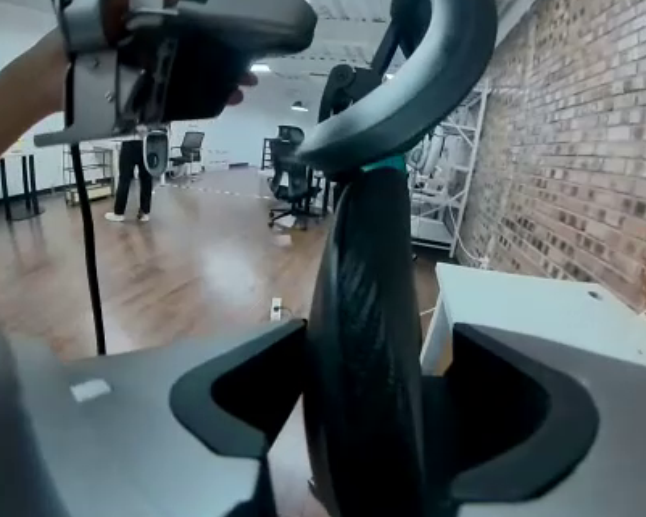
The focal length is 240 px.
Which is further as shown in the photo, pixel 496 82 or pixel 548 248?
pixel 496 82

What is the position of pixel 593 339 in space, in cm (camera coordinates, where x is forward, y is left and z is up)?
(32.4, -54.7, -21.6)

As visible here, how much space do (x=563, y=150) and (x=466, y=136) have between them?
1566 mm

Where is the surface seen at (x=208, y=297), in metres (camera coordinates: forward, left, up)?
(1.712, 0.790, -0.281)

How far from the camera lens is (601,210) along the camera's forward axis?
48.9 centimetres

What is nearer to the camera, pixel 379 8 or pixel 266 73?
pixel 379 8

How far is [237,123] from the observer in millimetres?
4568

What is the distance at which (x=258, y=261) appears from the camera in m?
2.21

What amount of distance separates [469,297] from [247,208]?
11.115 feet

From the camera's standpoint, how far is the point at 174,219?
110.32 inches

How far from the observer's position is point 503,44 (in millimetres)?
1239

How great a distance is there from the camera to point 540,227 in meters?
0.89

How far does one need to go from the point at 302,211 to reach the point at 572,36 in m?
3.23

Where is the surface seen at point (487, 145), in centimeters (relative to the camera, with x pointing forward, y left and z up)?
(170.6, -147.6, 99.2)

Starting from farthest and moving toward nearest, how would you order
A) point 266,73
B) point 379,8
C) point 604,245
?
point 266,73
point 379,8
point 604,245

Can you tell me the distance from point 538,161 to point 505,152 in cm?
53.5

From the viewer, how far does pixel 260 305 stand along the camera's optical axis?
170.6 cm

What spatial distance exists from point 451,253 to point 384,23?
3.43 m

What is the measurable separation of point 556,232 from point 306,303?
5.078 feet

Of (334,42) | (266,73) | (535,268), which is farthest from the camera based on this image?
(266,73)

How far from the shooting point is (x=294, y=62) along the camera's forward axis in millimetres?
3952

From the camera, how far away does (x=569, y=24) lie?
1.410 feet

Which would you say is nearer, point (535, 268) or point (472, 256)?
point (535, 268)
